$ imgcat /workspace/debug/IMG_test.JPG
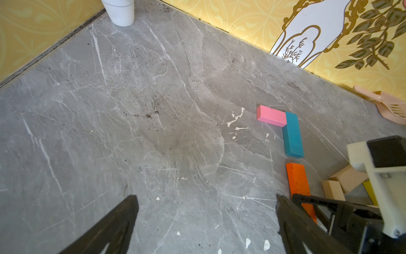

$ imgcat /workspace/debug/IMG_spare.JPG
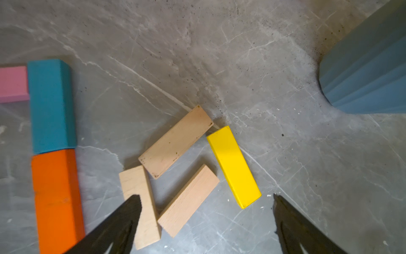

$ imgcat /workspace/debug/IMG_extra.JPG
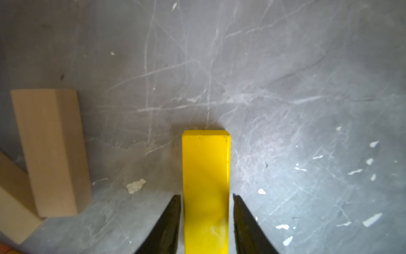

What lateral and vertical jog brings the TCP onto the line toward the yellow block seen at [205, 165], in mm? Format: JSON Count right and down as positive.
{"right_mm": 1, "down_mm": -28}

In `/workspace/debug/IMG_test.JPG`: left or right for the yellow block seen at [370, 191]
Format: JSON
{"result": "right"}

